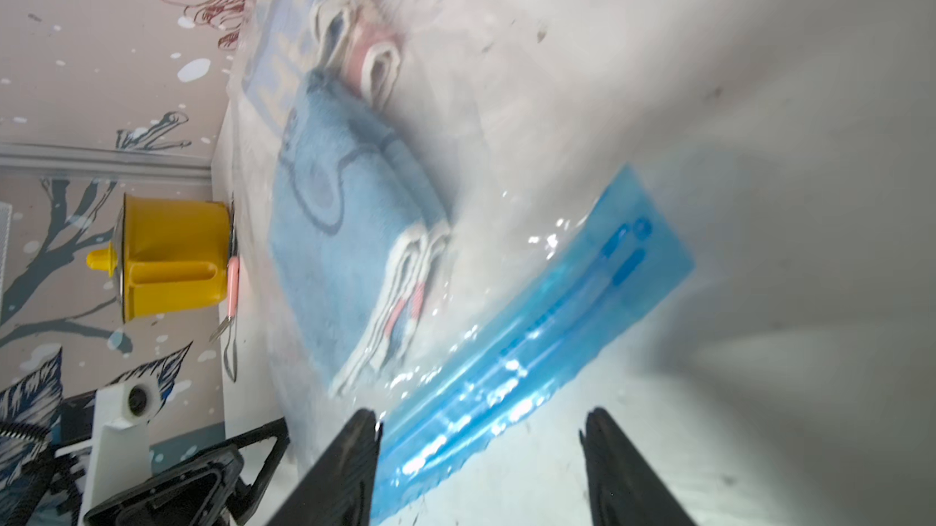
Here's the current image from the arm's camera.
**Does the towel at (342, 244) sit on the left-hand side of the gripper in this picture? True or false?**
true

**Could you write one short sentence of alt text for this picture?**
A gripper's dark fingers near a shiny blue plastic packet on a pale surface, with folded cloths and a yellow container behind.

**fingertips to the towel at (342, 244), forward component along the gripper's axis only, in millimeters?**
~104 mm

**To aim at the spot at (557, 301), where should the TCP go, across and up or down, in millimeters?**
26 mm to the right, 4 mm up

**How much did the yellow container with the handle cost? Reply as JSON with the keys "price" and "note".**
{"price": null, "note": "The photo can't show what it cost."}

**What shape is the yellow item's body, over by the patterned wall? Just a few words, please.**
Roughly cylindrical, like a mug

